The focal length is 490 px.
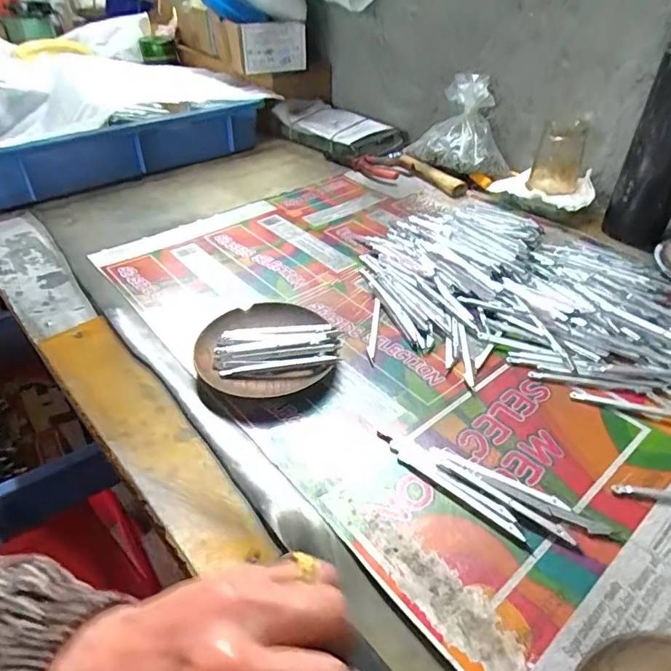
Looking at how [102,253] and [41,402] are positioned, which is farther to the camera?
[41,402]

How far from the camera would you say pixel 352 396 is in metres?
0.376

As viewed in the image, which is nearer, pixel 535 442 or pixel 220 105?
pixel 535 442

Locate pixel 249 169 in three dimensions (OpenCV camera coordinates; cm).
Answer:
(-12.8, -24.6, 72.7)

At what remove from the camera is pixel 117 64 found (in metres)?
0.782

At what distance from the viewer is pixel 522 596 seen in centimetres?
26.2

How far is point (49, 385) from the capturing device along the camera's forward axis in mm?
613

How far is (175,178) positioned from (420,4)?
0.419 metres

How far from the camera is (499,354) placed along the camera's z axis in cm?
41.3

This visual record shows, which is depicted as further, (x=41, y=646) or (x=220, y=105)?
(x=220, y=105)

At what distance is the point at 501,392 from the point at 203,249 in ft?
1.165

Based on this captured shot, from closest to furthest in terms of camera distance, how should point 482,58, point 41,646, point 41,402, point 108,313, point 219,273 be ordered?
point 41,646 → point 108,313 → point 219,273 → point 41,402 → point 482,58

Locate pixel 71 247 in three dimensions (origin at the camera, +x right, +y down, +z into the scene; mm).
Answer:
(-303, -101, 563)

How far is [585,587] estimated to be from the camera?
26.7 cm

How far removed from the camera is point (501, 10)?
60.8 cm

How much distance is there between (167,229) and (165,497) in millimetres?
379

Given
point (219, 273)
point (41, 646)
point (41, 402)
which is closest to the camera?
point (41, 646)

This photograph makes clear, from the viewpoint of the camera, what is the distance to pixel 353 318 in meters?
0.455

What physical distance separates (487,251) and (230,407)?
0.967ft

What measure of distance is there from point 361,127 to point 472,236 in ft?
1.130

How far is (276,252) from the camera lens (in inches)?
21.10

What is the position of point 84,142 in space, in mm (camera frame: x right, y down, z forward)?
(-332, -256, 648)

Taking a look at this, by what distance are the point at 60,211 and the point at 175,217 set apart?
0.490ft
